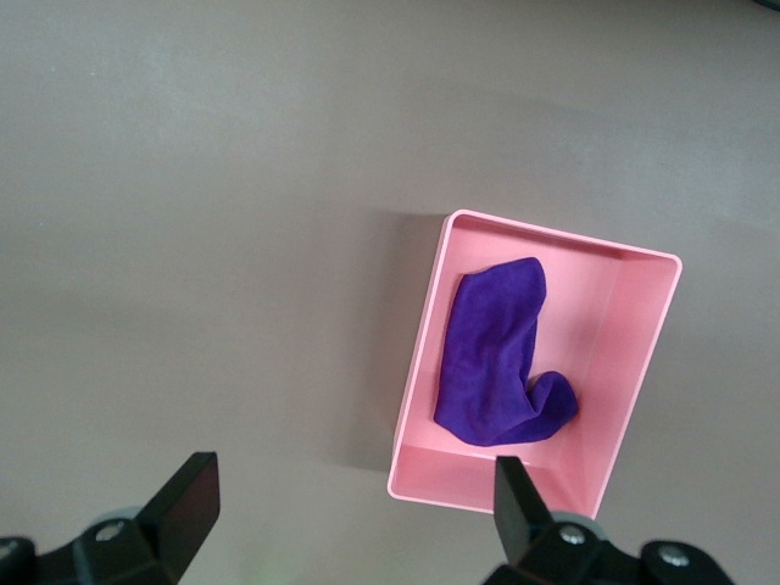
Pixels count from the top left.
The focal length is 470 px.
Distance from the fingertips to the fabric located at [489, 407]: 43 cm.
